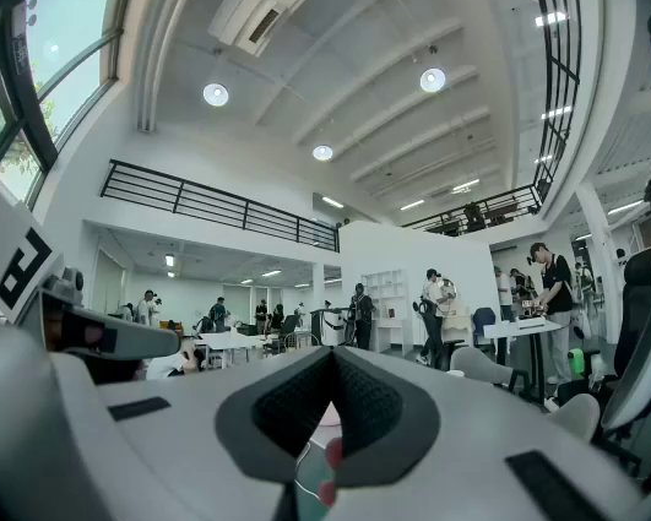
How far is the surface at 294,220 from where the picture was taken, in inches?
Estimated at 197.6 in.
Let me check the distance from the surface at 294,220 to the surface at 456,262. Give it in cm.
412.1 cm or so.
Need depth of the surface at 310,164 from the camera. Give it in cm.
The surface at 310,164 sits about 569.8 cm away.
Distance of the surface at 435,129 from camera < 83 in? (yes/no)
no
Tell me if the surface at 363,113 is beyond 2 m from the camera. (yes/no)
yes
